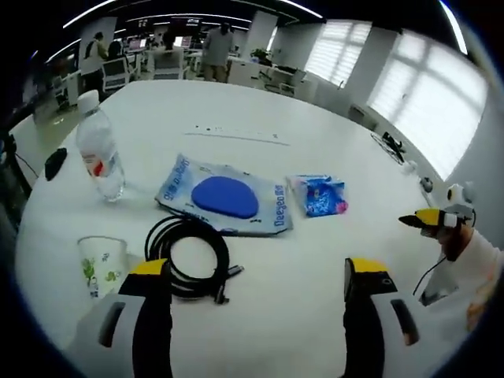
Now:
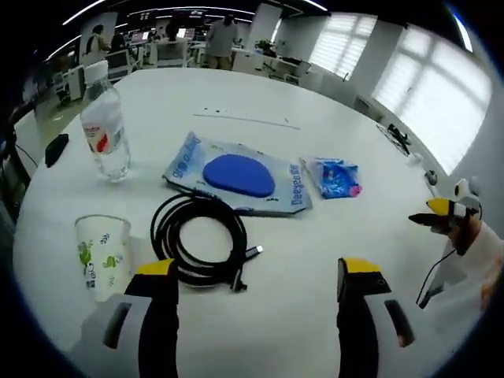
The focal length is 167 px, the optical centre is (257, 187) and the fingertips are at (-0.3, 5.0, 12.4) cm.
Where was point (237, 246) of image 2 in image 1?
[220, 264]
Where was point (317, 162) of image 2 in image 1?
[302, 182]
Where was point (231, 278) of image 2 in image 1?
[215, 292]
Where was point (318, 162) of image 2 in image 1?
[303, 182]
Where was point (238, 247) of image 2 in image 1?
[221, 266]
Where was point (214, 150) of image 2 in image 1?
[202, 172]
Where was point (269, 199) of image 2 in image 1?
[253, 220]
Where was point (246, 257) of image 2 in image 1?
[229, 274]
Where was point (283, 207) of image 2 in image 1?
[266, 228]
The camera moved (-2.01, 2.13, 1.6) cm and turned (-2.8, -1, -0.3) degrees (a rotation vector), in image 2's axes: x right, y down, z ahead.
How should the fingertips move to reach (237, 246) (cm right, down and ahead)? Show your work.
Match in image 1: (220, 264)
Lens distortion: too large to triangulate
Depth: about 17.7 cm
Right of the camera: about -2.3 cm
Down from the camera: about 6.5 cm
Offset = (right, down, depth) - fingertips = (-2.3, 6.5, 17.7) - (-0.3, 5.0, 12.4) = (-2.0, 1.5, 5.3) cm
Is that point where the fingertips would close? no
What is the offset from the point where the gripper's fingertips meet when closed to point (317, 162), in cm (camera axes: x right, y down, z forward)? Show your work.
Match in image 1: (302, 182)
Lens distortion: too large to triangulate
Depth: about 29.7 cm
Right of the camera: about 11.3 cm
Down from the camera: about -4.7 cm
Offset = (right, down, depth) - fingertips = (11.3, -4.7, 29.7) - (-0.3, 5.0, 12.4) = (11.6, -9.7, 17.3) cm
Is that point where the fingertips would close? no
